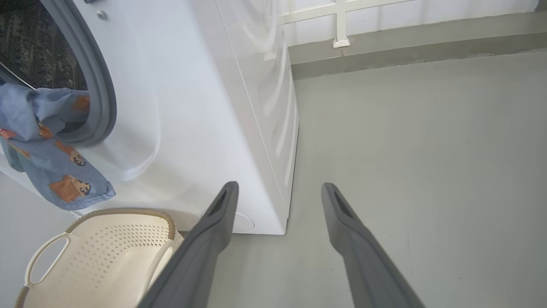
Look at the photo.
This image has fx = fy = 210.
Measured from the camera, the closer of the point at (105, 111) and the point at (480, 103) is the point at (105, 111).
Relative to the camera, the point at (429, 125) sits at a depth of 55.2 cm.
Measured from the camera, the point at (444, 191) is 42.0 cm away.
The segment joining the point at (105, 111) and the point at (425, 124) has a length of 69.4 cm.
